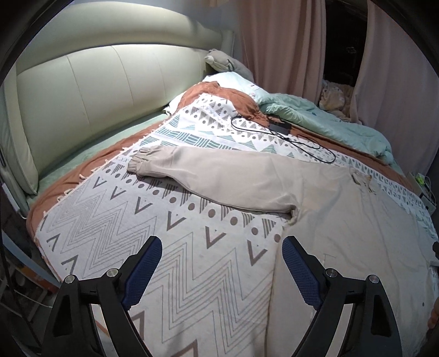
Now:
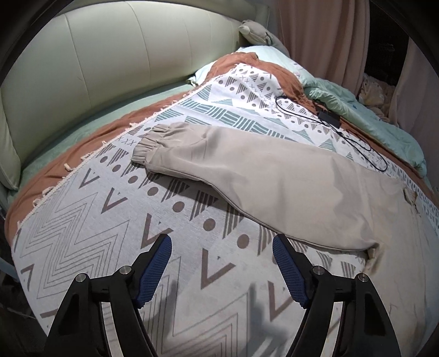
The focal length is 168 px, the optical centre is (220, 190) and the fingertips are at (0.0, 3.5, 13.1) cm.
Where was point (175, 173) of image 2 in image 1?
[153, 174]
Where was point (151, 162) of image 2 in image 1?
[139, 169]
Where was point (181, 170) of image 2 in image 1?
[157, 171]
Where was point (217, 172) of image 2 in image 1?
[177, 172]
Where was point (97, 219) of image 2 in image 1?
[107, 203]
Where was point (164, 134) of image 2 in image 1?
[147, 153]
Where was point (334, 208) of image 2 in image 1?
[258, 188]
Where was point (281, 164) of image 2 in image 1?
[224, 166]
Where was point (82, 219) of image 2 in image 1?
[97, 204]
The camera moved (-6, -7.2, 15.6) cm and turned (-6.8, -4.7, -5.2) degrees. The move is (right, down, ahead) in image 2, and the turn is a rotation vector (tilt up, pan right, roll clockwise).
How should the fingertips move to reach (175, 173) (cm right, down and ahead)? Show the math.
In image 1: (153, 174)
Lens distortion: too large to triangulate
Estimated depth ≈ 21.4 cm
Right of the camera ≈ -5.9 cm
Down from the camera ≈ -2.2 cm
From the fingertips = (right, down, depth) − fingertips = (-5.9, -2.2, 21.4) − (0.0, 3.5, 13.1) = (-5.9, -5.7, 8.3) cm
Between the fingers? no
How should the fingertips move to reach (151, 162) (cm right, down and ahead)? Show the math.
In image 1: (139, 169)
Lens distortion: too large to triangulate
Estimated depth ≈ 22.8 cm
Right of the camera ≈ -10.1 cm
Down from the camera ≈ -4.0 cm
From the fingertips = (right, down, depth) − fingertips = (-10.1, -4.0, 22.8) − (0.0, 3.5, 13.1) = (-10.1, -7.5, 9.7) cm
Between the fingers? no
